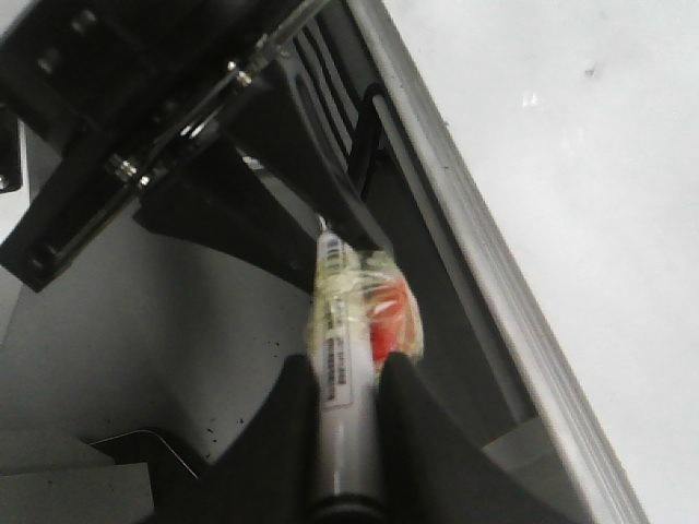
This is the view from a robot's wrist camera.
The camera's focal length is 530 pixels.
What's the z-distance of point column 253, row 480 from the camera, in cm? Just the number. 6.9
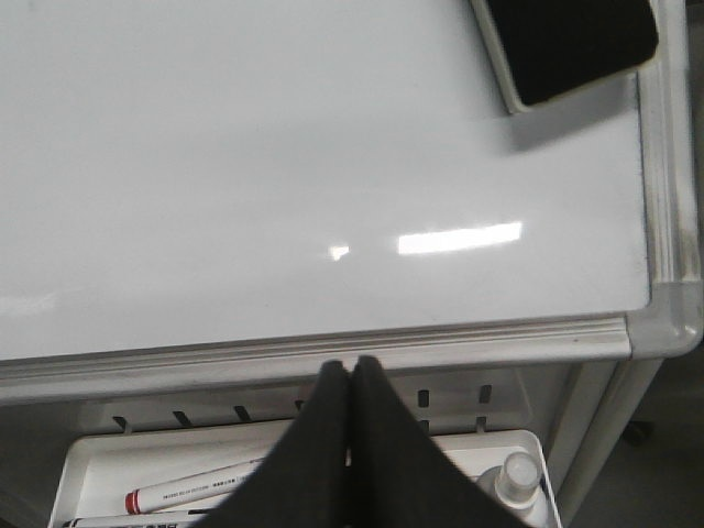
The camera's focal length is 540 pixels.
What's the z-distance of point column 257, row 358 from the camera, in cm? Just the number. 23.8
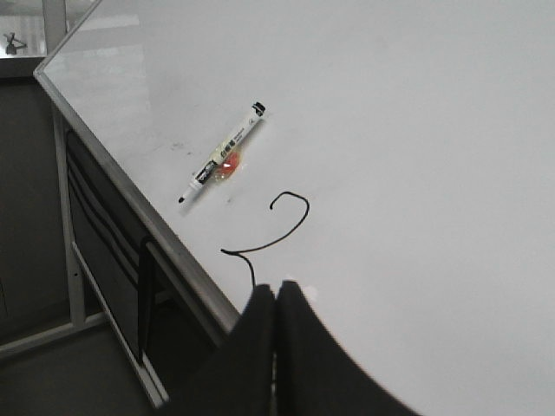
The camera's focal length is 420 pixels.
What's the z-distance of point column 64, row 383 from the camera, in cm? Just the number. 118.8
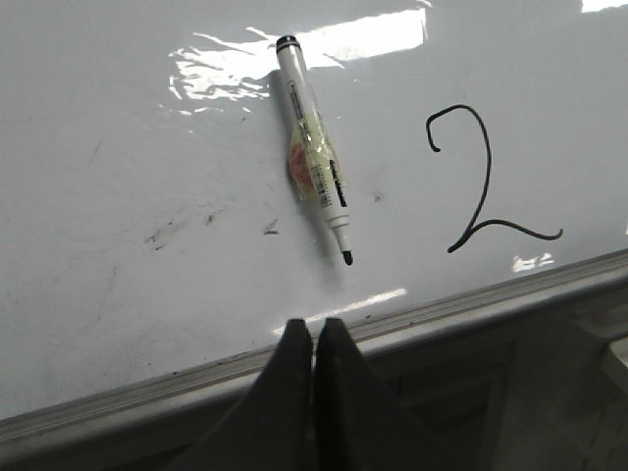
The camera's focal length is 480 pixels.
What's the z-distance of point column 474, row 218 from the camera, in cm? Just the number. 30.1
